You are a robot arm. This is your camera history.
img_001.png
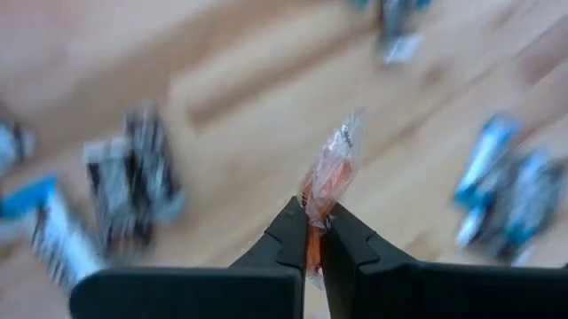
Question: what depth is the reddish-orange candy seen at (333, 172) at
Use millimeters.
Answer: Close to 89 mm.

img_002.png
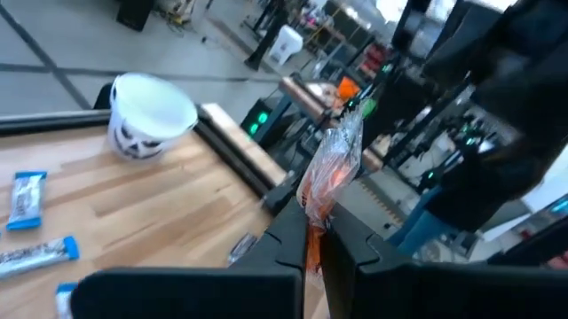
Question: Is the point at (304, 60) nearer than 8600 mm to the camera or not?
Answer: Yes.

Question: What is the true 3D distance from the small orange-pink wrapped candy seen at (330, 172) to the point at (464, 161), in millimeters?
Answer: I get 1740 mm.

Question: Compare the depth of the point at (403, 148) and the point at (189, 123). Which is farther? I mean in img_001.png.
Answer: The point at (403, 148) is the more distant one.

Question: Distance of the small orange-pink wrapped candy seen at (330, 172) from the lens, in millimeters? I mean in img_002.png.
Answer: Around 84 mm.

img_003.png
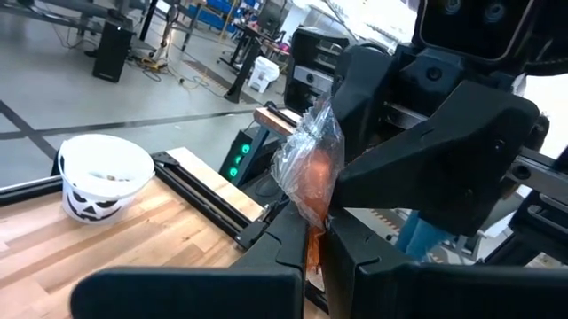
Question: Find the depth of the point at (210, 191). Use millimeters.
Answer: Roughly 766 mm from the viewpoint.

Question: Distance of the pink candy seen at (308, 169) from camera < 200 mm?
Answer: Yes.

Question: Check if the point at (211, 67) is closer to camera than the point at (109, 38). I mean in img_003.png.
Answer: No.

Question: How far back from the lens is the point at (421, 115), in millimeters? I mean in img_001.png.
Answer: Roughly 276 mm.

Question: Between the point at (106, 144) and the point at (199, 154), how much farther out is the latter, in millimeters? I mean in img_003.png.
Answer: 2089 mm more distance.

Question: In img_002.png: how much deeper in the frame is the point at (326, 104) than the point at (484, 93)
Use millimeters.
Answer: Roughly 1661 mm.

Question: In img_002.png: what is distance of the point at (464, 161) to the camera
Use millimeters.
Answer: It's 1540 mm away.

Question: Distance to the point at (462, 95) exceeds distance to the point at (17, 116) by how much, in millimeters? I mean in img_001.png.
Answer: By about 94 mm.

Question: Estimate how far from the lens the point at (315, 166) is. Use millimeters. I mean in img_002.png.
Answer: I'd estimate 87 mm.

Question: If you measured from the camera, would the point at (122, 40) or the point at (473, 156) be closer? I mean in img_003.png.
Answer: The point at (473, 156) is in front.

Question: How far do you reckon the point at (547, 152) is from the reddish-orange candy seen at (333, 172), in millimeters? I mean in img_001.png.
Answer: approx 355 mm

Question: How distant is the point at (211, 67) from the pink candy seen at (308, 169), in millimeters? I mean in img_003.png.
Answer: ~5622 mm

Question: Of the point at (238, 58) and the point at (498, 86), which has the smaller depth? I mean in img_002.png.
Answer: Going with the point at (498, 86).

